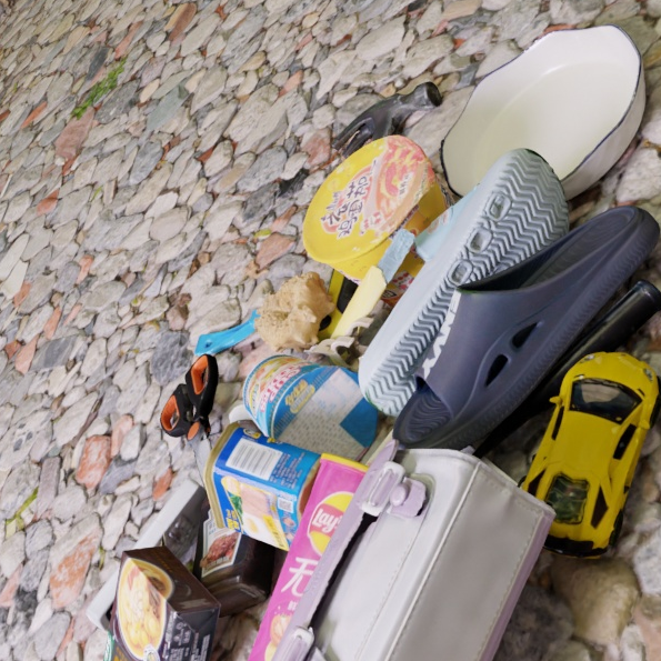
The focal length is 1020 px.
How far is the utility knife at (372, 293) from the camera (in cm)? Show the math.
Opposite edges: (414, 235), (322, 342)
Actual size across the line of sight: about 12.2 cm
Apparent size = sqrt((414 - 322)^2 + (342 - 235)^2) = 141 px
Depth = focal length * actual size / apparent size = 1020 * 12.2 / 141 = 88.3 cm
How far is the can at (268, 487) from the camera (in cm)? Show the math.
Opposite edges: (204, 465), (307, 502)
Actual size across the line of sight: about 8.7 cm
Apparent size = sqrt((307 - 204)^2 + (502 - 465)^2) = 109 px
Depth = focal length * actual size / apparent size = 1020 * 8.7 / 109 = 81.4 cm
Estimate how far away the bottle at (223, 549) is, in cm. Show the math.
Opposite edges: (194, 445), (273, 579)
Actual size across the line of sight: about 13.8 cm
Apparent size = sqrt((273 - 194)^2 + (579 - 445)^2) = 156 px
Depth = focal length * actual size / apparent size = 1020 * 13.8 / 156 = 90.2 cm
